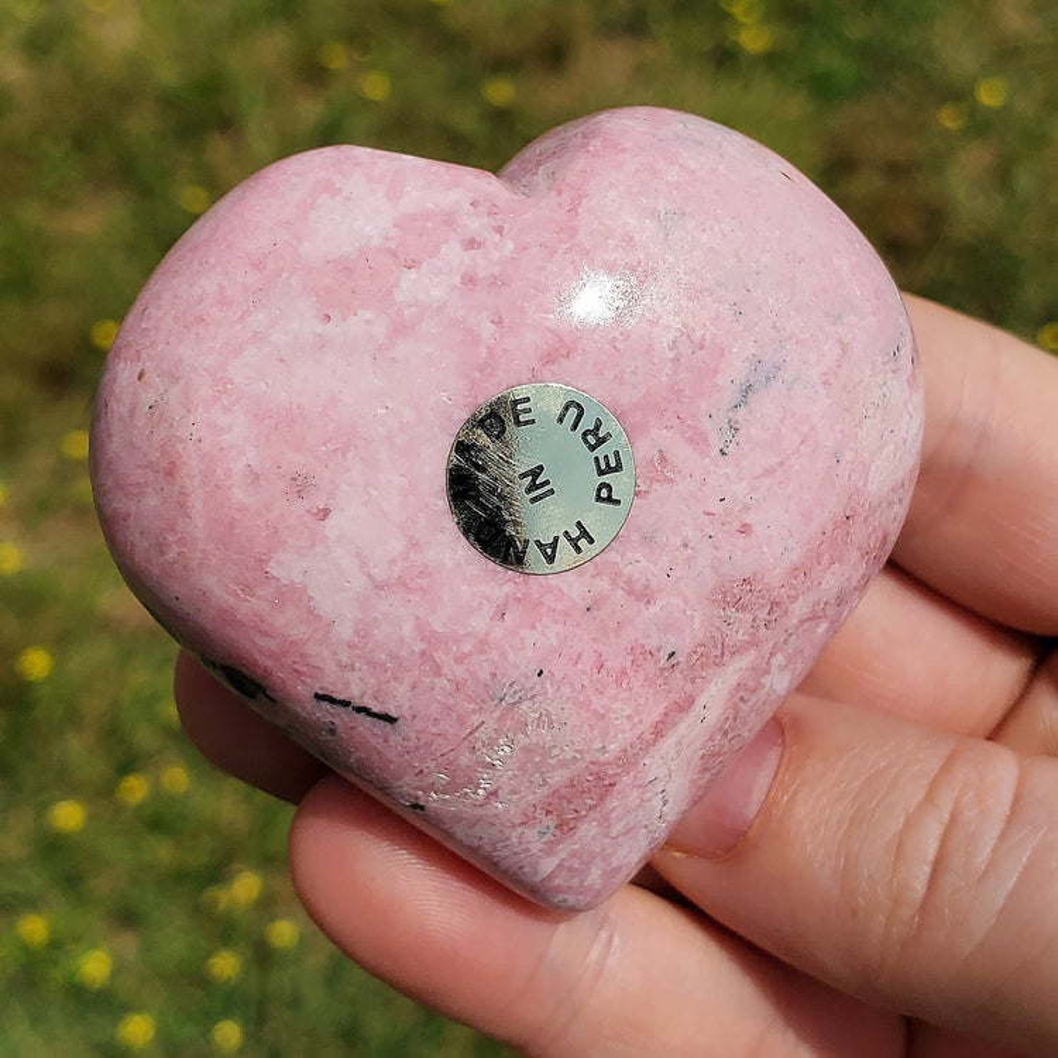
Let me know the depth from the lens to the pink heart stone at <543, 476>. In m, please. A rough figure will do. Approx. 0.13 m.
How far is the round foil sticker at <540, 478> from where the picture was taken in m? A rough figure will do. Approx. 0.13 m.
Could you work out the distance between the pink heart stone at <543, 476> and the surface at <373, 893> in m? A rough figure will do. Approx. 0.04 m.
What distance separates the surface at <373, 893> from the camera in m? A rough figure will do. Approx. 0.15 m.
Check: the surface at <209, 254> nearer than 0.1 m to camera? No.
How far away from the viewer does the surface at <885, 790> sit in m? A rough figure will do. Approx. 0.14 m.
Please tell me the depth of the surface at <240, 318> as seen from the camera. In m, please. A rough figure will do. Approx. 0.13 m.
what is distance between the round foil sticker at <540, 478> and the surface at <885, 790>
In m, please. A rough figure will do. Approx. 0.04 m.
